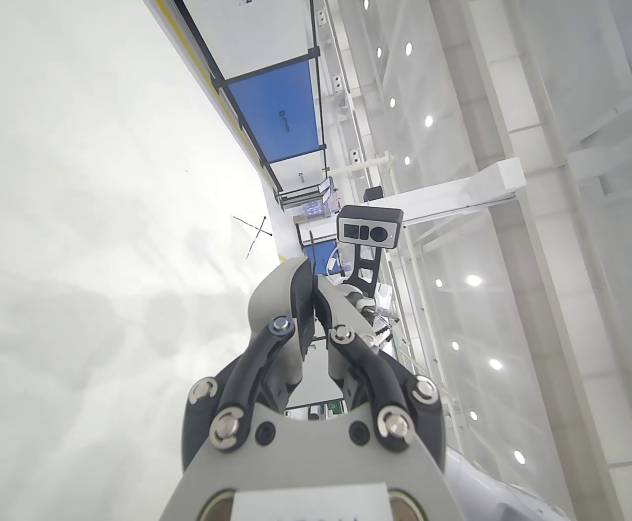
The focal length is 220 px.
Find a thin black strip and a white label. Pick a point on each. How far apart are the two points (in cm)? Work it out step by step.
Thin black strip: at (312, 53), depth ≈ 190.9 cm
White label: at (349, 502), depth ≈ 5.2 cm
Difference in the image plane ≈ 198.2 cm
Depth difference = 190.9 − 5.2 = 185.7 cm
Straight-line distance = √(difference in the image plane² + depth difference²) = √(198.2² + 185.7²) = 271.6 cm
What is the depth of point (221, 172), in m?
0.419
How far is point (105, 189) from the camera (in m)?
0.177
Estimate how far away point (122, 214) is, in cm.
18.8
